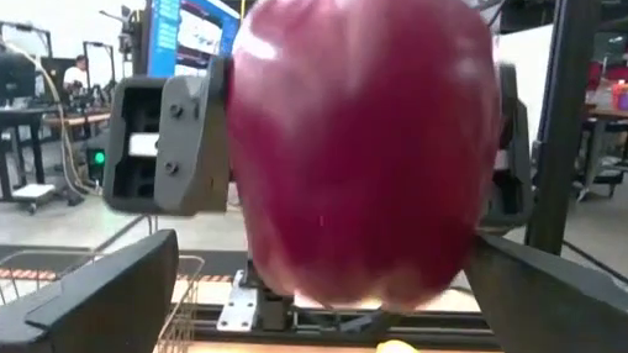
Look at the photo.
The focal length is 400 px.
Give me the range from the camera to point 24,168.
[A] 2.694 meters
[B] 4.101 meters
[B]
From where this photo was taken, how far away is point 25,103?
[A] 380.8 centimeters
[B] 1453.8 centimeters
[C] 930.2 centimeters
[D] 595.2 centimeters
[A]
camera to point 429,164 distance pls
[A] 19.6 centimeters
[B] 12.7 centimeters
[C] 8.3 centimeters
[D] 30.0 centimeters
[C]
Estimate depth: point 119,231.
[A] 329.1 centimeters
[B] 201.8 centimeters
[A]
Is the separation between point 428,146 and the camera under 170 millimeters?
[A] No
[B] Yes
[B]
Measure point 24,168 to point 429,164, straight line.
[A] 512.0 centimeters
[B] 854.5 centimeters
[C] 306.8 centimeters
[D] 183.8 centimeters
[A]
